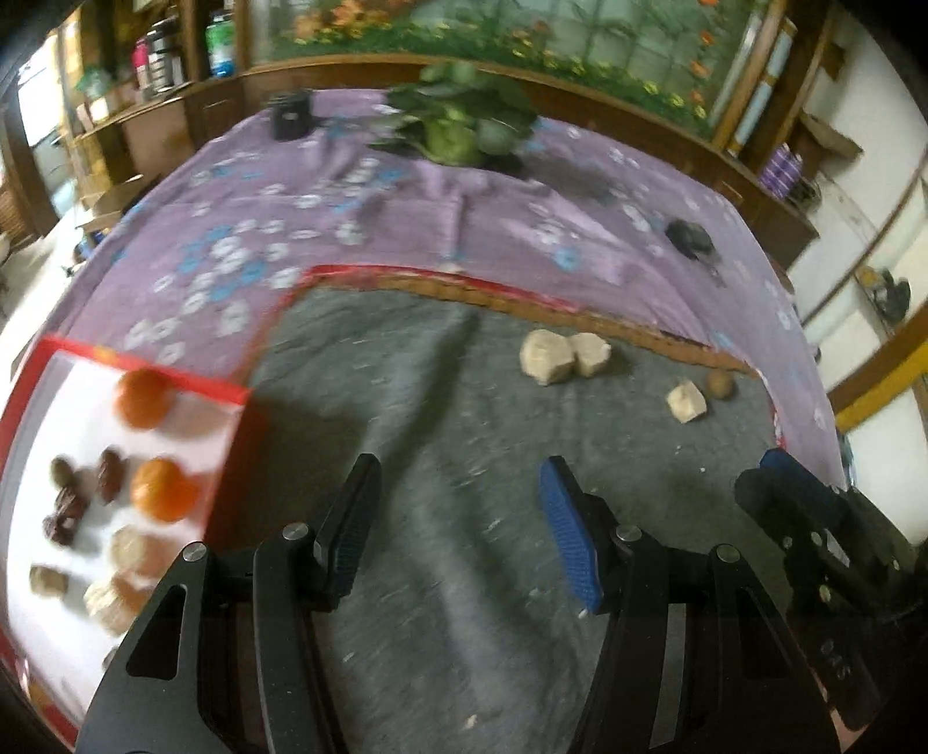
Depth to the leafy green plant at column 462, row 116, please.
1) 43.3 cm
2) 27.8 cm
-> 2
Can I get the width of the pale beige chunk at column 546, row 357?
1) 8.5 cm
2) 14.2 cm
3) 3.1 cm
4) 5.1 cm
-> 3
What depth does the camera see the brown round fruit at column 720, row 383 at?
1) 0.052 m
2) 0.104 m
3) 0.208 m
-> 3
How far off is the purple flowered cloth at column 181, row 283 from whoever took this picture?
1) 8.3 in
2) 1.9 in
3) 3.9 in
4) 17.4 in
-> 1
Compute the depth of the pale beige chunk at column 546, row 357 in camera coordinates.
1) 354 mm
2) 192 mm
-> 2
